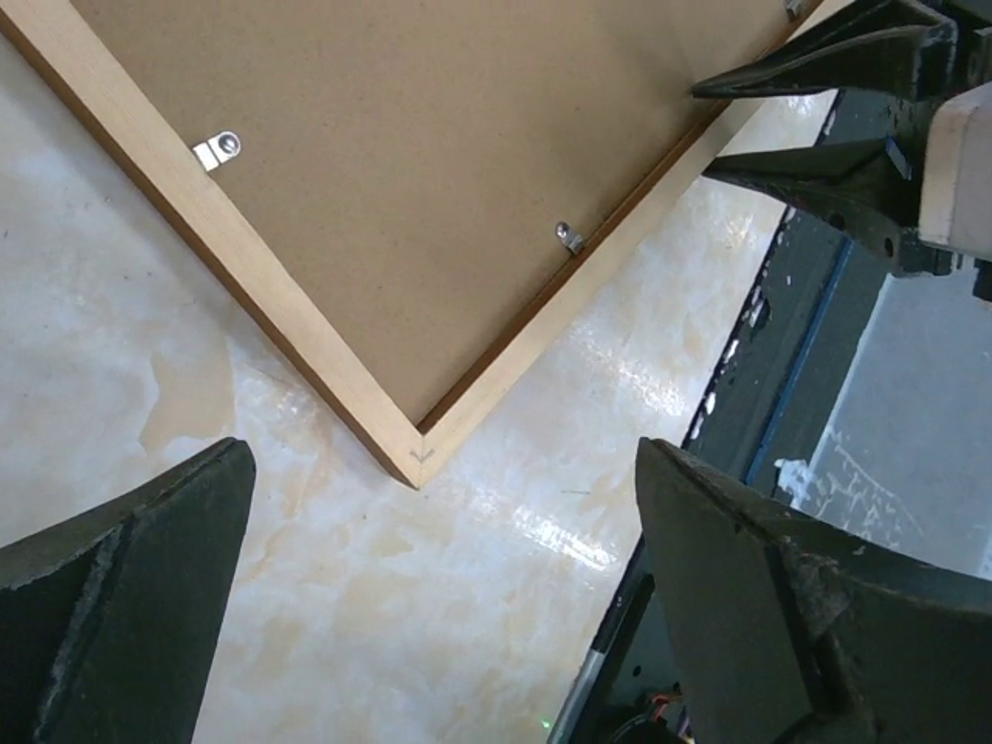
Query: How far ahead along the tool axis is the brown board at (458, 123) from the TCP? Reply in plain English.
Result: Looks like 0.152 m.
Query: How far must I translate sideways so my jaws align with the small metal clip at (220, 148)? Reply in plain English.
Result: Should be 0.069 m to the left.
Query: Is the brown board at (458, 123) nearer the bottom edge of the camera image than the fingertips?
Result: No.
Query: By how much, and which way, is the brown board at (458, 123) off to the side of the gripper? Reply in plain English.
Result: Approximately 0.005 m to the right.
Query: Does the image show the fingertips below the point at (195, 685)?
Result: No.
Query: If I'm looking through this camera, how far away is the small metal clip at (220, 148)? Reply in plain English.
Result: The depth is 0.206 m.
